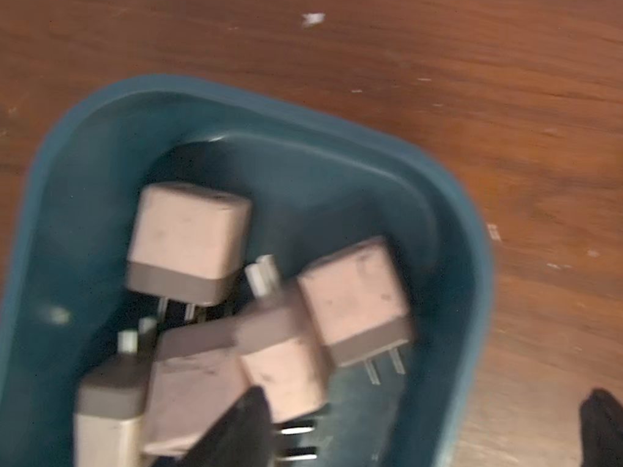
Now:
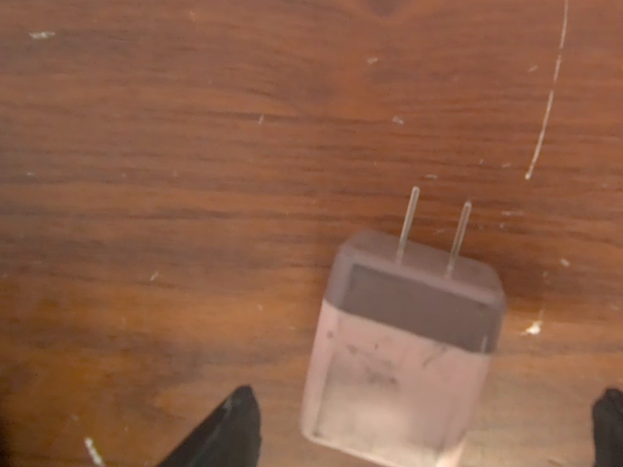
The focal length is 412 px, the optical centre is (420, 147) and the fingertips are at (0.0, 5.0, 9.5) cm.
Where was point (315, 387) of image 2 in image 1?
out of view
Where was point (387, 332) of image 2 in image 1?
out of view
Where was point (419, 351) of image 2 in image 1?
out of view
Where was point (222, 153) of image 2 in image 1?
[602, 63]
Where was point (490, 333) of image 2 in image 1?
out of view
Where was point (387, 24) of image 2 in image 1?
out of view
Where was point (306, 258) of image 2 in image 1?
out of view
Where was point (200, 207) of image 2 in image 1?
[584, 92]
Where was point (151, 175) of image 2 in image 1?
[558, 69]
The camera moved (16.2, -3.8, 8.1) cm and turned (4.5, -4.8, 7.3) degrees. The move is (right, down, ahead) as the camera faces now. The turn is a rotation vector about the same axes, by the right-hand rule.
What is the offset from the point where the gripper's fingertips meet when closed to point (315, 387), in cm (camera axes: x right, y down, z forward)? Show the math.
Same point in image 1: out of view, so can't triangulate
Depth: about 9.5 cm
Right of the camera: about -2.4 cm
Down from the camera: about 5.1 cm
Offset = (right, down, depth) - fingertips = (-2.4, 5.1, 9.5) - (0.0, 5.0, 9.5) = (-2.4, 0.1, 0.0) cm
Between the fingers? maybe
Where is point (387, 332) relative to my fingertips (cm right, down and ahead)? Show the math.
Same point in image 1: out of view, so can't triangulate
Depth: about 9.3 cm
Right of the camera: about -0.7 cm
Down from the camera: about 3.9 cm
Offset = (right, down, depth) - fingertips = (-0.7, 3.9, 9.3) - (0.0, 5.0, 9.5) = (-0.7, -1.1, -0.2) cm
Between the fingers? maybe
